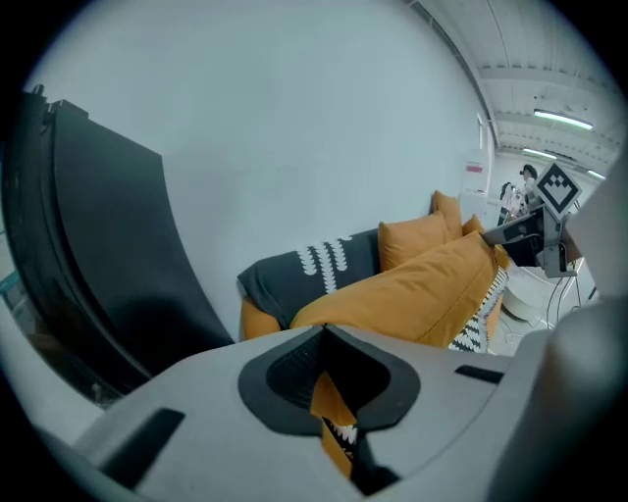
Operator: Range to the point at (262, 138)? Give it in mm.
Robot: 361 mm
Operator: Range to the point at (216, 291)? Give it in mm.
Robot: 441 mm
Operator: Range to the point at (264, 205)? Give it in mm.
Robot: 439 mm
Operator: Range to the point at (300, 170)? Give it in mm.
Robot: 454 mm
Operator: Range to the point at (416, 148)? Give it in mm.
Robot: 686 mm
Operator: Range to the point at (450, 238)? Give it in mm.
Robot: 839 mm
